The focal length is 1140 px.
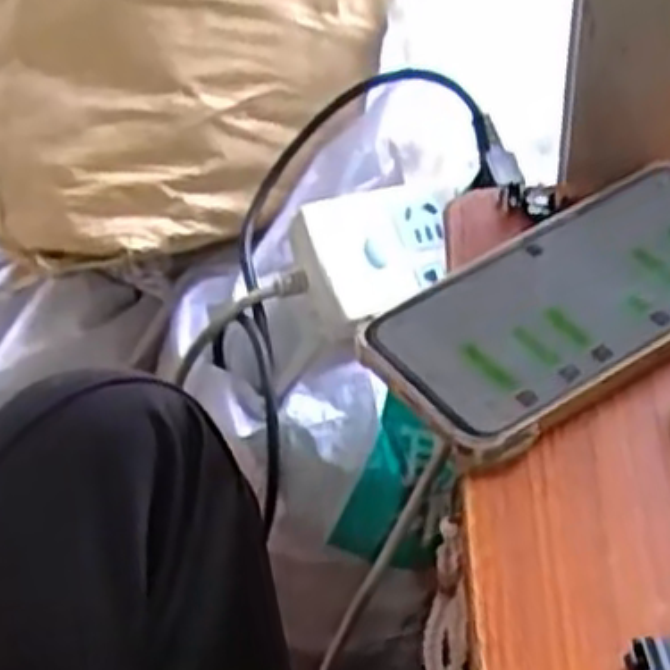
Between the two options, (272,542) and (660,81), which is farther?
(272,542)

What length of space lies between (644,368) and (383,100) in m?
0.290

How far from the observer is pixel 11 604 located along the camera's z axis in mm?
394

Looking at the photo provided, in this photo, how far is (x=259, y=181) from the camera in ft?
2.208

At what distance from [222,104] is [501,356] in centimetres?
30.8

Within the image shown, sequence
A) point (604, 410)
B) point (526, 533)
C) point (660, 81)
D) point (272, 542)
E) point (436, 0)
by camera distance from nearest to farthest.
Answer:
point (526, 533) < point (604, 410) < point (660, 81) < point (272, 542) < point (436, 0)

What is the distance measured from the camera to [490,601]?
36.5 centimetres

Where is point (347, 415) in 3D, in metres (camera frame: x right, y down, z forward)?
(0.007, 0.043, 0.605)

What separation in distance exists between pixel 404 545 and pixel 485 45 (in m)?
0.339

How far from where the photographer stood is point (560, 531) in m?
0.382

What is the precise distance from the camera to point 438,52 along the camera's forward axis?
0.714 metres

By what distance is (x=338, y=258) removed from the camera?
615 millimetres

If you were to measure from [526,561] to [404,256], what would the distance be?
11.10 inches

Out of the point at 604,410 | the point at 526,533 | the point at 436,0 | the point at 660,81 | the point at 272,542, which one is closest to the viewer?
the point at 526,533

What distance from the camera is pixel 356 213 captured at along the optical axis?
62.9cm

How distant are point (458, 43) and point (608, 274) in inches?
12.52

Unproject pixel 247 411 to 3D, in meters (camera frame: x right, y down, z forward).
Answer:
(-0.048, 0.042, 0.619)

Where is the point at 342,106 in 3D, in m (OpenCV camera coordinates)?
(0.004, -0.130, 0.673)

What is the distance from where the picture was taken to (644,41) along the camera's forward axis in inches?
19.66

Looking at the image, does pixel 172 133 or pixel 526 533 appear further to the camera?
pixel 172 133

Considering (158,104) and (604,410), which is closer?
(604,410)

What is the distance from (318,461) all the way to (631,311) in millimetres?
214

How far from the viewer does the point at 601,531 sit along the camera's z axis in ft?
1.240
